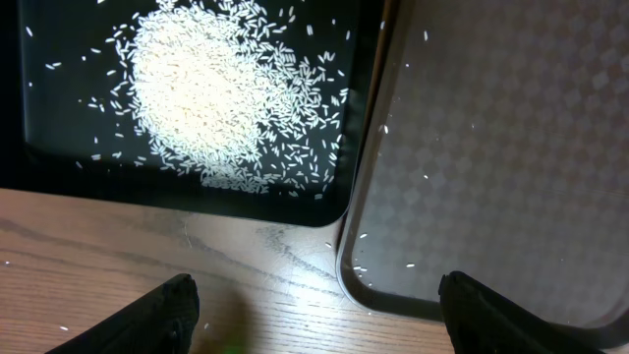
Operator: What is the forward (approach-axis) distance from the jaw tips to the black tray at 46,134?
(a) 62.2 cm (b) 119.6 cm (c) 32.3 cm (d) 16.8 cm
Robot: (d) 16.8 cm
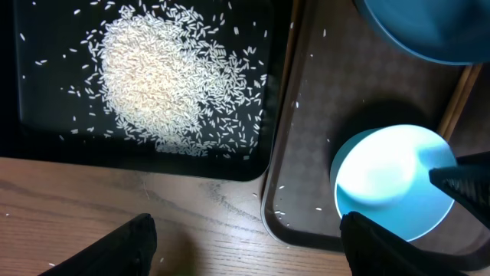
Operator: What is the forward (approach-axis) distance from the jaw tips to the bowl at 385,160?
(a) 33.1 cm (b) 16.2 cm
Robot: (b) 16.2 cm
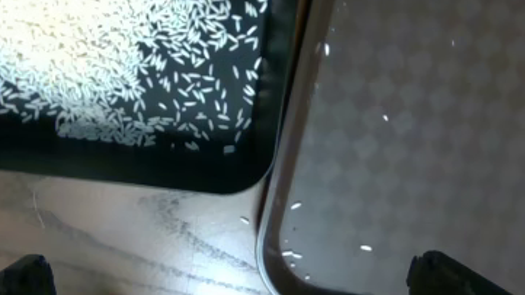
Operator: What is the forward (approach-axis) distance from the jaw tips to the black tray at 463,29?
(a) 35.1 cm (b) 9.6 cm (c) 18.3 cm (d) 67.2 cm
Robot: (c) 18.3 cm
